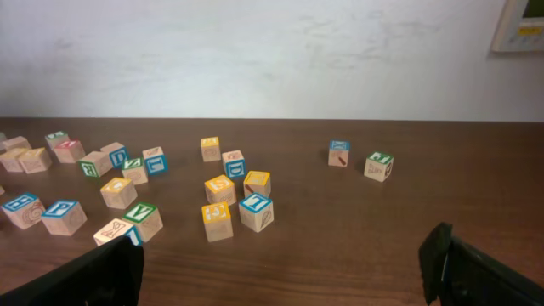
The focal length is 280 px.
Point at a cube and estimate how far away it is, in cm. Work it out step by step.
Position in the image: (256, 205)
Opposite edges: (242, 223), (269, 200)
Span in pixels = sqrt((269 - 242)^2 + (223 - 200)^2) = 35 px
Actual span: about 4.5 cm
Distance from the camera = focal length * actual span / span in pixels = 280 * 4.5 / 35 = 36.0 cm
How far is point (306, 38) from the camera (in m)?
0.542
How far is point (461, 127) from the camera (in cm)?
55.7
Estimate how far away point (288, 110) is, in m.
0.620
